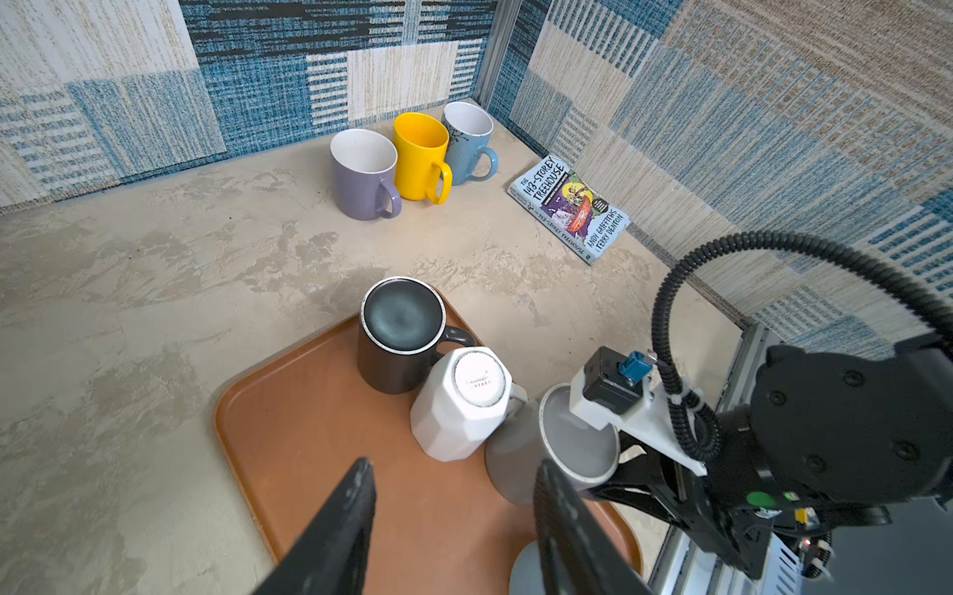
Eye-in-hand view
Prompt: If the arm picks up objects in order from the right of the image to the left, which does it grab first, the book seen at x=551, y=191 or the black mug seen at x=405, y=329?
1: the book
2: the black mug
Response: 1

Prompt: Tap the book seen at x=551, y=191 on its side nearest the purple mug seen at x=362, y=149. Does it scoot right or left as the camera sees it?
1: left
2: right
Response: 2

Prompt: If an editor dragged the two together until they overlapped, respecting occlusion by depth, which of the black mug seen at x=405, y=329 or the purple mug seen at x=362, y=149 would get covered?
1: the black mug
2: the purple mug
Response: 2

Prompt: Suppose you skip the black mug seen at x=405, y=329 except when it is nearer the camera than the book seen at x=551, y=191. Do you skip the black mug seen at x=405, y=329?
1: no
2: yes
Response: 1

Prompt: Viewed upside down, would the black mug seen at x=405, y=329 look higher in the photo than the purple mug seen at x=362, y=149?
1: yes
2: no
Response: 1

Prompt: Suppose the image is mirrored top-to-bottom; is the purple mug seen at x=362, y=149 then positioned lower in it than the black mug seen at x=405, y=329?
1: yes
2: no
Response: 1

